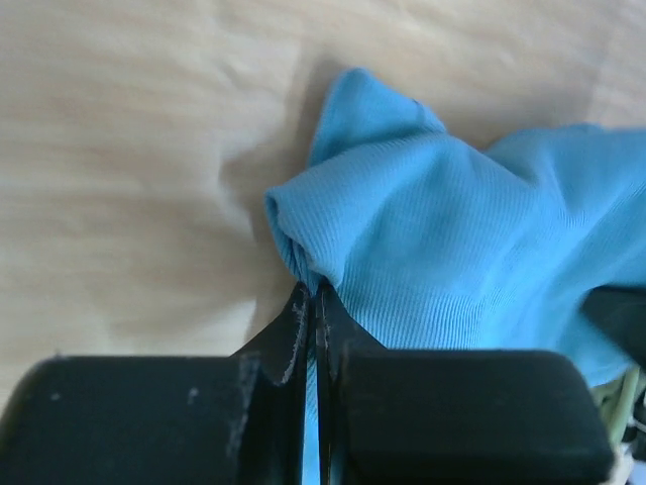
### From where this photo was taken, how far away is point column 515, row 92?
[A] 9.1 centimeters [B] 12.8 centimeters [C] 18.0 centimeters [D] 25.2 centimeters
[C]

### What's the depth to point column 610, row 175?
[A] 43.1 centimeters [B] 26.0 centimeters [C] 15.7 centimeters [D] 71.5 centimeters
[C]

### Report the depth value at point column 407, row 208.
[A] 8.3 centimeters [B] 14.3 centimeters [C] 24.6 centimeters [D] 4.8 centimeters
[B]

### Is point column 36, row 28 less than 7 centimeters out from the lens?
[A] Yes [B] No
[B]

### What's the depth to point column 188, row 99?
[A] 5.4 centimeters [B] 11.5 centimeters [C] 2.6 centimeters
[B]

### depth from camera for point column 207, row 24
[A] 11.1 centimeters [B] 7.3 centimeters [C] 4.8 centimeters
[A]

